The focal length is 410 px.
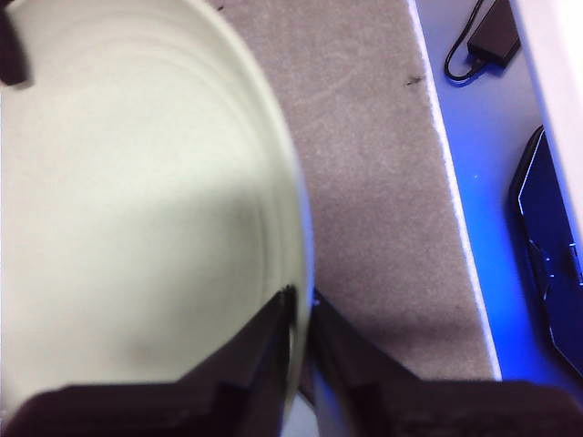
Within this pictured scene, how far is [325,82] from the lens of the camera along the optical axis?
261 mm

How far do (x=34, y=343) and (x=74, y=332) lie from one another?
0.022 metres

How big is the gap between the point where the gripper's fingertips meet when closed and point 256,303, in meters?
0.041

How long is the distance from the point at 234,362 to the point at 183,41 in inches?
5.20

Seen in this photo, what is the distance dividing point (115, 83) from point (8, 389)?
0.509 ft

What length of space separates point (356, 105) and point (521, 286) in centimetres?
74.7

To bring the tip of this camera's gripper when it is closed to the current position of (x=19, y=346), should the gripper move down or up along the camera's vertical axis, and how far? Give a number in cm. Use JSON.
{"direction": "down", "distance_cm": 3.4}

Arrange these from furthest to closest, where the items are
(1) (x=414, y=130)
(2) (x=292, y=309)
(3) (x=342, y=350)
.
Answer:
(1) (x=414, y=130) > (2) (x=292, y=309) > (3) (x=342, y=350)

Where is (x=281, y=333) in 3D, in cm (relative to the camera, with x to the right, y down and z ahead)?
(-0.4, 2.8, 10.1)

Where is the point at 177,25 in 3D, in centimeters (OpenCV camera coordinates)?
(-4.8, -7.6, 16.4)

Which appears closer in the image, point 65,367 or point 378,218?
point 65,367

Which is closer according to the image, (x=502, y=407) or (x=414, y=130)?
(x=502, y=407)

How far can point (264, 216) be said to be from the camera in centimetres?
16.8

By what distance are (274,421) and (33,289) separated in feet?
0.518

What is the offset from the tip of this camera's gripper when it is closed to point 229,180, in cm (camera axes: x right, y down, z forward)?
(-2.9, -4.3, 3.8)

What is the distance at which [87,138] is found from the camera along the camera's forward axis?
0.183 meters

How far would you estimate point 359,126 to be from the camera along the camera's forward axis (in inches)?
9.81

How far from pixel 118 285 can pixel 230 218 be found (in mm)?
64

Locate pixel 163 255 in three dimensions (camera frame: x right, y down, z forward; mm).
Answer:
(-59, 16, 182)

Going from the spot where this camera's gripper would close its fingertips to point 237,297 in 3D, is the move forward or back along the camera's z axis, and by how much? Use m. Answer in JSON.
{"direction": "forward", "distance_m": 0.041}

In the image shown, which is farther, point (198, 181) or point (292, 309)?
point (198, 181)

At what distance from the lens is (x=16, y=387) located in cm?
19.9

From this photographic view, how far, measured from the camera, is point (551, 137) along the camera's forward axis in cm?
17.7

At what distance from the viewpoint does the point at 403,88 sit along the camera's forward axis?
0.240 m

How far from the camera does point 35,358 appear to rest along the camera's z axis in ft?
0.647

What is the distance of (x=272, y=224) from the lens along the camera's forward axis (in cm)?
16.8

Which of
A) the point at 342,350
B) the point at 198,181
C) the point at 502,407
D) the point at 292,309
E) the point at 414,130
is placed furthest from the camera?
the point at 414,130
